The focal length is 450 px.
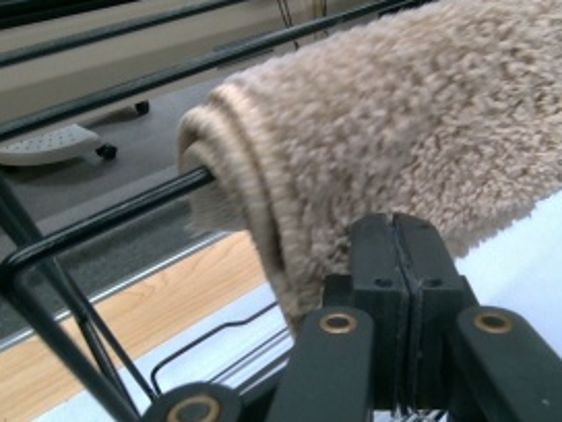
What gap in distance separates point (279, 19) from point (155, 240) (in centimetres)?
80.2

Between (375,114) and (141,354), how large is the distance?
1.141 ft

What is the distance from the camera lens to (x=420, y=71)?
119mm

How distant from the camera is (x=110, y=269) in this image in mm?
1323

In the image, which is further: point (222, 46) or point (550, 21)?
point (222, 46)

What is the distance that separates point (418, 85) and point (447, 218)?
0.037m

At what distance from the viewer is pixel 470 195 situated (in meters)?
0.117

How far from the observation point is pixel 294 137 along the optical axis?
0.108 metres

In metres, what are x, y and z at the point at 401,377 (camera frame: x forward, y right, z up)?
(0.077, 0.022, -0.030)

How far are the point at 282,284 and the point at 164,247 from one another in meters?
1.317

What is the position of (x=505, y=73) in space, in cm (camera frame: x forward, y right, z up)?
(12.2, 6.4, 4.0)

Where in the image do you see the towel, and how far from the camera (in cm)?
[401,133], 11.8 cm

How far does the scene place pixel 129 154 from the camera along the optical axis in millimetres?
1759

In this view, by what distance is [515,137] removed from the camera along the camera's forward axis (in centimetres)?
12.6

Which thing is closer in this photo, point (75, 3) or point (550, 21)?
point (550, 21)

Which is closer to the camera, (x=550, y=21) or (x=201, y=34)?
(x=550, y=21)

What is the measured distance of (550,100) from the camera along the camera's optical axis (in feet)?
0.421

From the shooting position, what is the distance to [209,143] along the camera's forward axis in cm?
10.6
